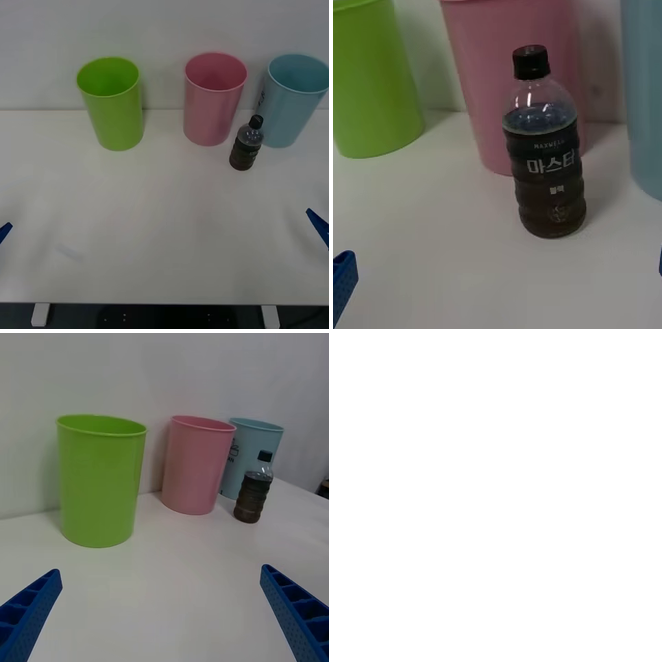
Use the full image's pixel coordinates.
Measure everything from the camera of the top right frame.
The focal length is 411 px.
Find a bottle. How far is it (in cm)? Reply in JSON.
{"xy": [543, 144], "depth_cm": 34.8}
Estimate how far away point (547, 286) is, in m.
0.351
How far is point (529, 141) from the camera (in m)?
0.349
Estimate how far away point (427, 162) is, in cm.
58.7
